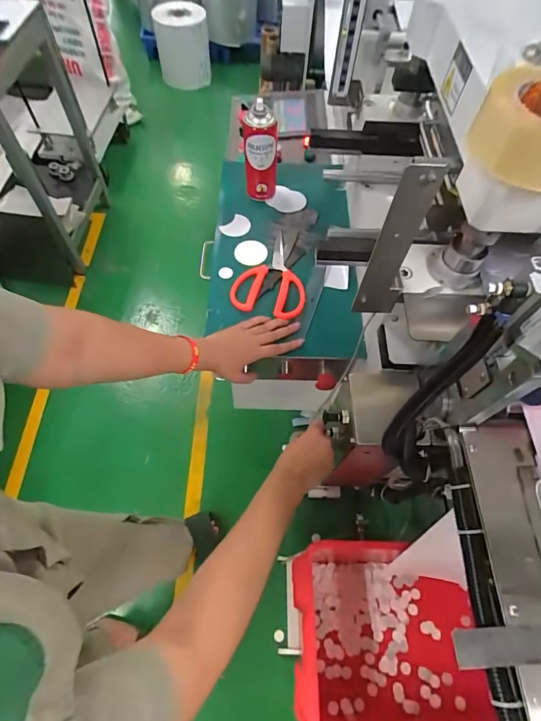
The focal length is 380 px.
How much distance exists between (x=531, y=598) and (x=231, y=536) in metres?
0.293

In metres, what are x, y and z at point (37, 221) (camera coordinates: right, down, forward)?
(-0.913, -0.545, 1.497)

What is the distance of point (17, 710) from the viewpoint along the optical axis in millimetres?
174

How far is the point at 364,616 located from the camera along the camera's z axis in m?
1.121

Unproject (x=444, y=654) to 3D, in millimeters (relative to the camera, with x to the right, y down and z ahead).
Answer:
(488, 826, 1072)

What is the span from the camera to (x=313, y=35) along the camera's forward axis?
186.0 cm

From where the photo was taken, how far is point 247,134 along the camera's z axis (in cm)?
70.1

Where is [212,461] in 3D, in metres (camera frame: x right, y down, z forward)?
(-0.214, 0.375, 1.411)

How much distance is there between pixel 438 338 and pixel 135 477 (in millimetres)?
1194

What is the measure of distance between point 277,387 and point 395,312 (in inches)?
19.80

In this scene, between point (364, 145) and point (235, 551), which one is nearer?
point (235, 551)

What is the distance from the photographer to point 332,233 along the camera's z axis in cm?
61.7

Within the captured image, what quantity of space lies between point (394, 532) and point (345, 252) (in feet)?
3.063

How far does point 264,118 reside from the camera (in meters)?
0.672

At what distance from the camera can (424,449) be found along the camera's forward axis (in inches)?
20.27

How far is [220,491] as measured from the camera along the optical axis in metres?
1.370

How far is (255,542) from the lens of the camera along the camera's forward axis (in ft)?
1.401

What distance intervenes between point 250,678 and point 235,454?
2.226 ft

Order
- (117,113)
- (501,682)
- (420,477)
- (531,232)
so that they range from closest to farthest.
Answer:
(501,682) < (531,232) < (420,477) < (117,113)

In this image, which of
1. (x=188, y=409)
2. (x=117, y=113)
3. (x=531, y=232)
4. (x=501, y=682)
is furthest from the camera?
(x=117, y=113)

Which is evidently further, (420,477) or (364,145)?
(364,145)

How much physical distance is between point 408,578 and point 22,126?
97.72 inches

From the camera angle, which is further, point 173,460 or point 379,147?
point 173,460
